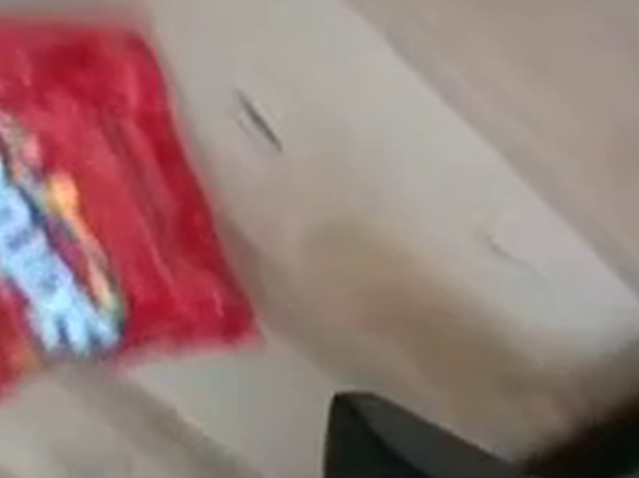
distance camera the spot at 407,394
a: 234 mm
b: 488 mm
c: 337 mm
a
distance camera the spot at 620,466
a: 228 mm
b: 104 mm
a
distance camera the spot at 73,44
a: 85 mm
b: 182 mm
b
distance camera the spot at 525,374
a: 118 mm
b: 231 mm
b
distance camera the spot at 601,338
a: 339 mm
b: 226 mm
b
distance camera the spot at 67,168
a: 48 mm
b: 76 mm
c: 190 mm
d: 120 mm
c
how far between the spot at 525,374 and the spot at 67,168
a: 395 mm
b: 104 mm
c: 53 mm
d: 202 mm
b
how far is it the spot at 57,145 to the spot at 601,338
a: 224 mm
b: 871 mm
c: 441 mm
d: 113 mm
d
